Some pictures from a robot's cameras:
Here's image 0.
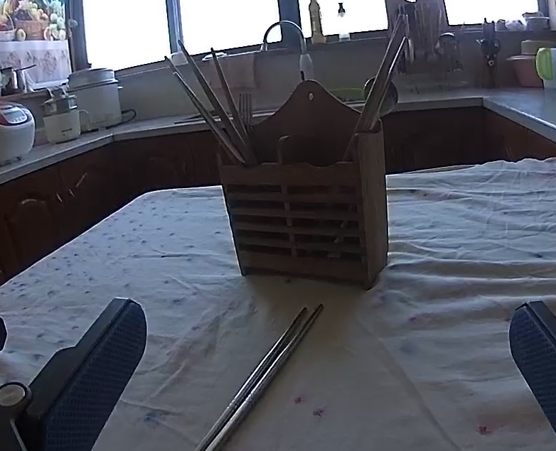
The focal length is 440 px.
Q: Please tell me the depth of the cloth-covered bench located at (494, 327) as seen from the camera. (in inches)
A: About 11.6in.
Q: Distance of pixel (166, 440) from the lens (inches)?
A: About 9.5in.
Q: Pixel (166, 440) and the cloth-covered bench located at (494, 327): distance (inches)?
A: About 9.5in.
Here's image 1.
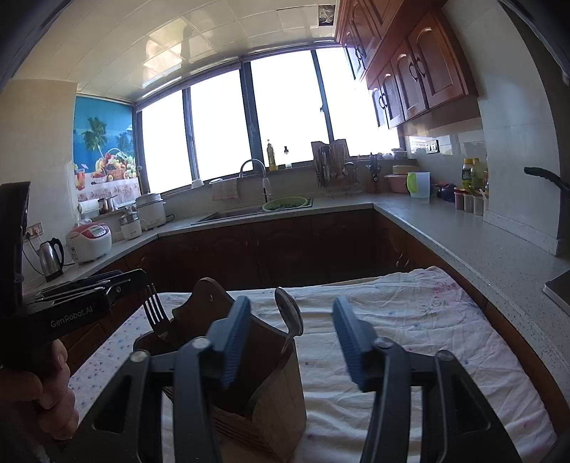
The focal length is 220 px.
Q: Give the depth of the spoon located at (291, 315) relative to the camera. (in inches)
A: About 5.3in.
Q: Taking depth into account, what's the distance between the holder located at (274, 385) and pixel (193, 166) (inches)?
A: About 86.7in.
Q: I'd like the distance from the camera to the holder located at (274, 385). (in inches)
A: About 4.8in.
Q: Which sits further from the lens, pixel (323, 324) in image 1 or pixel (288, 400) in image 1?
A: Pixel (323, 324) in image 1.
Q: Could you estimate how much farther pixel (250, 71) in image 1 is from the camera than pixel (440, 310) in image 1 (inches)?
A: About 49.4in.
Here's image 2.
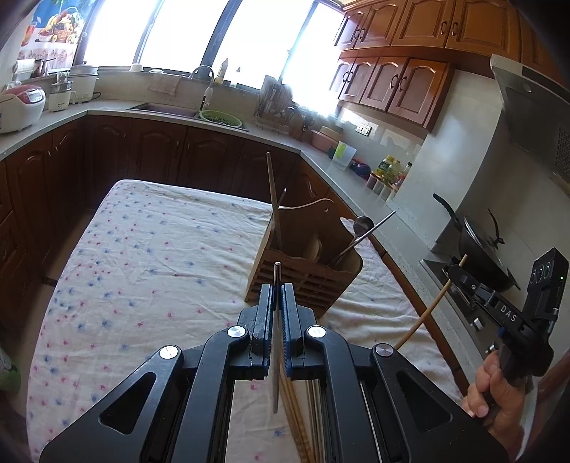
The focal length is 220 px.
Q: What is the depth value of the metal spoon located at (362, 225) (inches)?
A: About 13.1in.
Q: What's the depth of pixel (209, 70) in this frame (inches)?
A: About 51.9in.
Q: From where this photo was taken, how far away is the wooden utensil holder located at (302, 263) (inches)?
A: About 11.8in.
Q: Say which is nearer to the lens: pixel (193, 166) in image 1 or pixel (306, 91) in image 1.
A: Pixel (306, 91) in image 1.
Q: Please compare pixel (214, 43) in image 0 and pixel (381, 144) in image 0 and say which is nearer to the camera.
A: Pixel (381, 144) in image 0.
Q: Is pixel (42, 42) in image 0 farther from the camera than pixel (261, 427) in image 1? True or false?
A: True.
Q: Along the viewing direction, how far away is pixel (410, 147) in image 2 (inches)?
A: About 44.5in.
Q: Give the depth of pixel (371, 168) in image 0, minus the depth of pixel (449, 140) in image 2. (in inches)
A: -12.4in.
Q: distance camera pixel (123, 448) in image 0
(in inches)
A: About 9.3in.
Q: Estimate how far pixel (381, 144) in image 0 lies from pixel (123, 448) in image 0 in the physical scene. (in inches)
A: About 12.9in.
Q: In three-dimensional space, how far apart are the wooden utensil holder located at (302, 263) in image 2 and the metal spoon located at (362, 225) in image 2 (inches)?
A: About 4.7in.
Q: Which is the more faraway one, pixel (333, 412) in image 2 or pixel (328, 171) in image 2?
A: Pixel (328, 171) in image 2.
